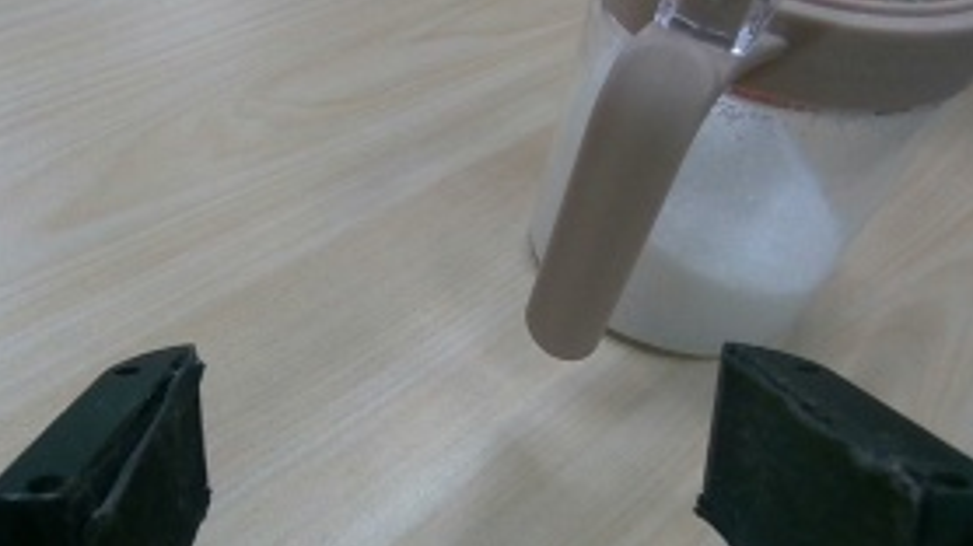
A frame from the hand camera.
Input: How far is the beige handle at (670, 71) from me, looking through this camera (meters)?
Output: around 0.124 meters
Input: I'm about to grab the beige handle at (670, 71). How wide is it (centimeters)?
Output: around 1.6 centimeters
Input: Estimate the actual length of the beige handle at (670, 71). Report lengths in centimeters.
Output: around 6.7 centimeters
